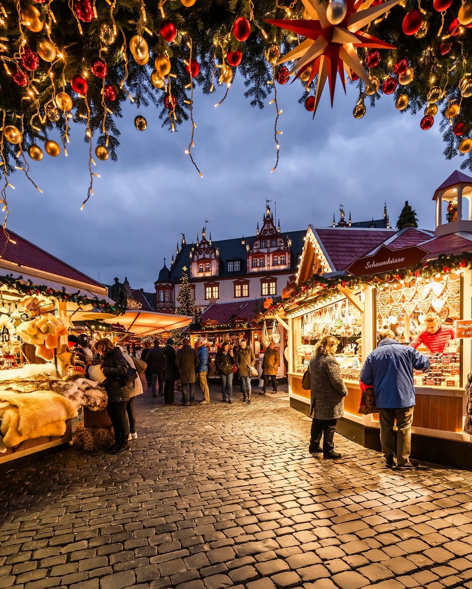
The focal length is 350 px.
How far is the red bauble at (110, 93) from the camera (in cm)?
290.4
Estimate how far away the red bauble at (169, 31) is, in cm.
228.7
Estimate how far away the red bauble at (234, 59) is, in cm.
256.2
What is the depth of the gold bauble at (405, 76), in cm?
286.9
